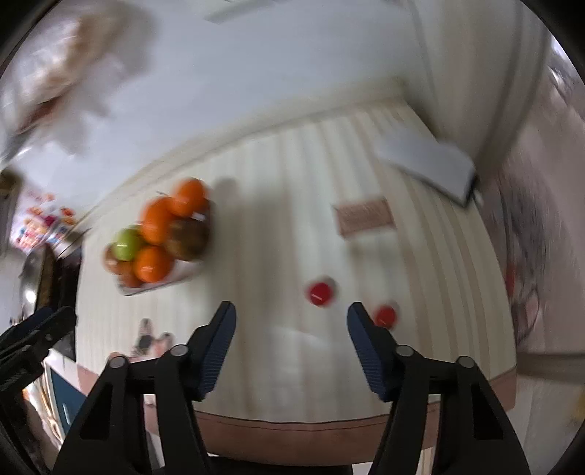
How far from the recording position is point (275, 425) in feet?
0.715

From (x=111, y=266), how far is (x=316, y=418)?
41.6 cm

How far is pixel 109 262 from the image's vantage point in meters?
0.321

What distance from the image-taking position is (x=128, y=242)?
296 millimetres

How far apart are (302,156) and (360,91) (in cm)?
17.6

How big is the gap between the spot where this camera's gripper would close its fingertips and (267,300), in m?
0.159

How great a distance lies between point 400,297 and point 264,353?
17.7 cm

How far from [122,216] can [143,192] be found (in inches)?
3.61

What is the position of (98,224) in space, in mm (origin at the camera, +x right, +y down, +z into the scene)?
(-616, -76, 524)

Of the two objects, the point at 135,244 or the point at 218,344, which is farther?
the point at 135,244

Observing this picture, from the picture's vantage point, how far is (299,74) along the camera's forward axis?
0.975 feet

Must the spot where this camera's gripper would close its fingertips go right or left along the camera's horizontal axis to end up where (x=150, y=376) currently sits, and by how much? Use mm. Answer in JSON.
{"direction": "left", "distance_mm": 51}

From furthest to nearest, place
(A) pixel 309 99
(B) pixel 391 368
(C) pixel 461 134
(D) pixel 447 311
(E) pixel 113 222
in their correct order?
(E) pixel 113 222 > (A) pixel 309 99 > (C) pixel 461 134 > (D) pixel 447 311 > (B) pixel 391 368

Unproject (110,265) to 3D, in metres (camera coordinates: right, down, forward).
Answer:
(-0.337, 0.033, 0.322)

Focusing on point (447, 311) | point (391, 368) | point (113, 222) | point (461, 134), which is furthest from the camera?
point (113, 222)

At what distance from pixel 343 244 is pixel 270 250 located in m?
0.099

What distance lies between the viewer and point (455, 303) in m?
0.210

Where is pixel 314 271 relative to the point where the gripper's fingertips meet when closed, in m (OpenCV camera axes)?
(0.028, -0.008, 0.149)

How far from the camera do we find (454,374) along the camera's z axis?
0.056 meters

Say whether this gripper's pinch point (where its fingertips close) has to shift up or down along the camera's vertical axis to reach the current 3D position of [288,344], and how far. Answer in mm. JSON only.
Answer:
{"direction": "down", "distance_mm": 79}

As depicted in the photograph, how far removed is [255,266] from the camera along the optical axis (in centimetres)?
30.5

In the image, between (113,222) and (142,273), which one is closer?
(142,273)

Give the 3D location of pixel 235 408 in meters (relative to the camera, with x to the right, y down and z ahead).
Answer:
(-0.074, 0.214, 0.240)

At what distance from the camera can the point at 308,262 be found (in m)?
0.285

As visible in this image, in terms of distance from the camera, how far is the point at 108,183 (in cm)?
43.0

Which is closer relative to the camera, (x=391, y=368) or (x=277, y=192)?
(x=391, y=368)

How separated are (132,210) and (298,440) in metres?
0.588
